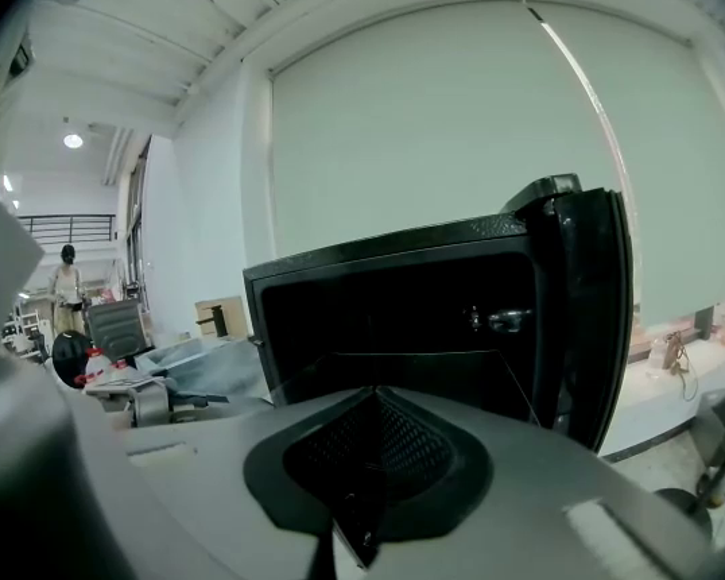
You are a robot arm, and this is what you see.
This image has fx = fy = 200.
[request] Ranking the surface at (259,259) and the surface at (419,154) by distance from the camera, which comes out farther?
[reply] the surface at (259,259)
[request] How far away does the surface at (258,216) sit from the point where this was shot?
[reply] Depth: 979mm.
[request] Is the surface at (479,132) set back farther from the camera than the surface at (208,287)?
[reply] no
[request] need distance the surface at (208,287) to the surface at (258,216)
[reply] About 528mm, straight-line.
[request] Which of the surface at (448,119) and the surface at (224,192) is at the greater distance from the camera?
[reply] The surface at (224,192) is further away.
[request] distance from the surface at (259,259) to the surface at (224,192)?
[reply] Close to 424mm.
